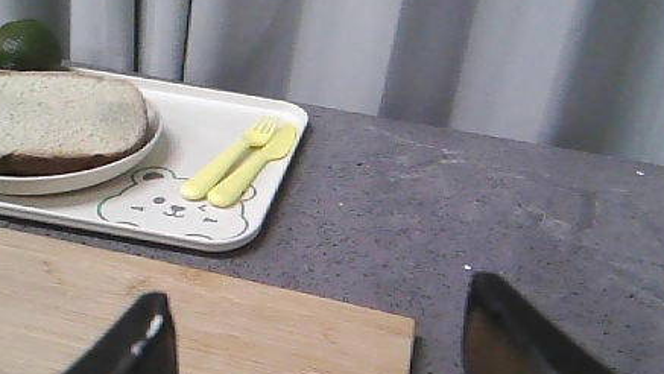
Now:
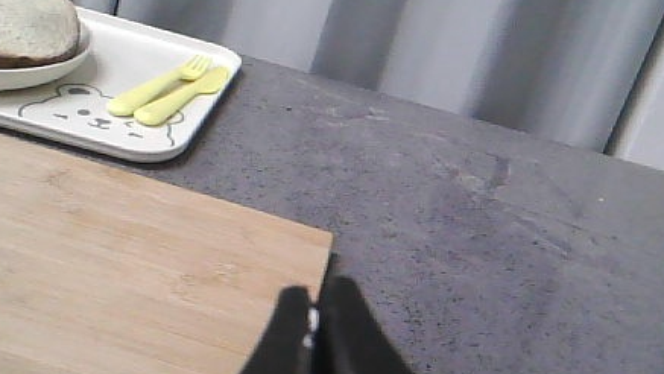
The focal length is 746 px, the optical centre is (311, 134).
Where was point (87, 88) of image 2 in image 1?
[160, 171]
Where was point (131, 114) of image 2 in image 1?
[204, 197]
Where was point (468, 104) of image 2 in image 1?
[547, 129]
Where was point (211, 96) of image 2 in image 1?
[282, 161]
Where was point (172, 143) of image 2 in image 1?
[246, 224]
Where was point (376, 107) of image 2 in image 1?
[449, 147]
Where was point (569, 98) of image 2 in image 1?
[655, 114]
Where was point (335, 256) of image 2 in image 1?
[419, 340]
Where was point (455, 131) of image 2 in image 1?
[534, 166]
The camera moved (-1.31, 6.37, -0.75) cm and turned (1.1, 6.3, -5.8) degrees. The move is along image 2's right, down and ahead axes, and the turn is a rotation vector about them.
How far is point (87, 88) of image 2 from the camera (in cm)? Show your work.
Same point in image 1: (160, 171)
Lens distortion: small
Corrected for the turn = (160, 171) rotated by (-1.1, -6.3, 5.8) degrees = (68, 166)
Parallax in y = 166 − 88 = 78 px
Pixels from centre = 166 − 134 = 32 px
Depth = (focal length × move down − pixels from centre × move ahead) ÷ parallax = (746 × 6.37 − 32 × (-0.75)) ÷ 78 = (4752.02 − (-24)) ÷ 78 = 4776.02 ÷ 78 = 61.2 cm
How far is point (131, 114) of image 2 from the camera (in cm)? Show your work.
Same point in image 1: (204, 197)
Lens distortion: small
Corrected for the turn = (204, 197) rotated by (-1.1, -6.3, 5.8) degrees = (112, 197)
Parallax in y = 197 − 114 = 83 px
Pixels from centre = 197 − 134 = 63 px
Depth = (focal length × move down − pixels from centre × move ahead) ÷ parallax = (746 × 6.37 − 63 × (-0.75)) ÷ 83 = (4752.02 − (-47.25)) ÷ 83 = 4799.27 ÷ 83 = 57.8 cm
